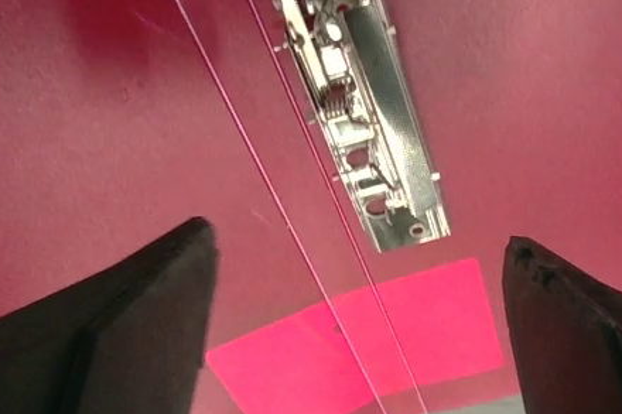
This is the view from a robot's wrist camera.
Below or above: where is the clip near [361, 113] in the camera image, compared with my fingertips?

above

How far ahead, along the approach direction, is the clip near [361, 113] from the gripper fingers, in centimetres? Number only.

5.7

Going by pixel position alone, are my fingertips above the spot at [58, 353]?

yes

